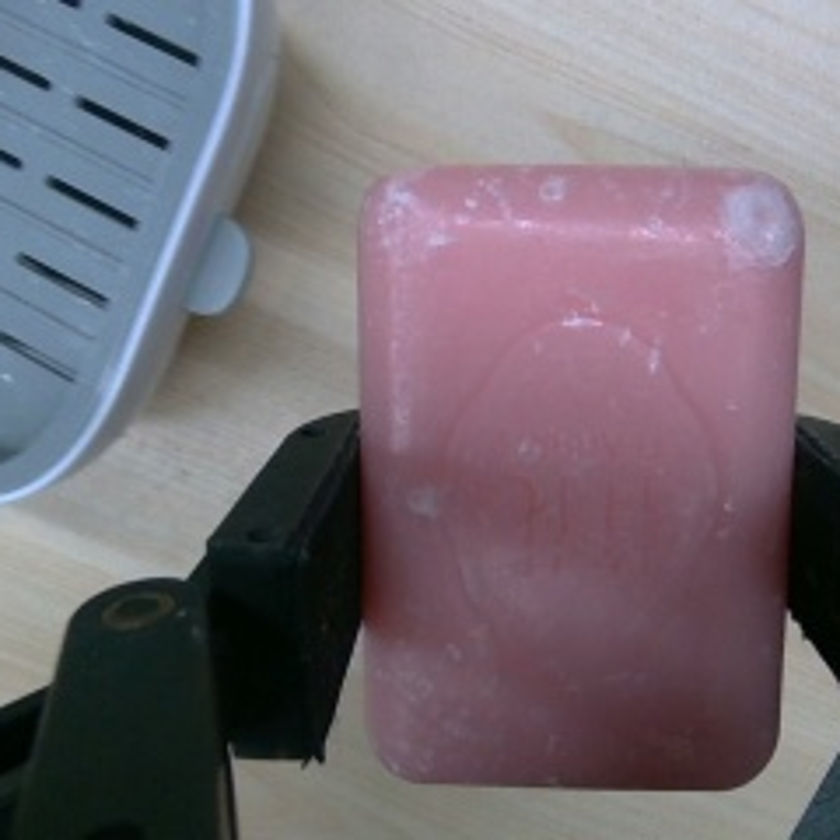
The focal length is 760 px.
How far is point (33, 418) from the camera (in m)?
0.165
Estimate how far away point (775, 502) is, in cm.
8.3
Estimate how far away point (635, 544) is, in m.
0.081
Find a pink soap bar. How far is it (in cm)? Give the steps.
Location: (579, 474)
Edge pixels: (580, 169), (580, 789)
Apparent size = 789 − 169 = 620 px
Actual size ≈ 6.8 cm
Distance from the camera = focal length × actual size / apparent size = 760 × 6.8 / 620 = 8.3 cm
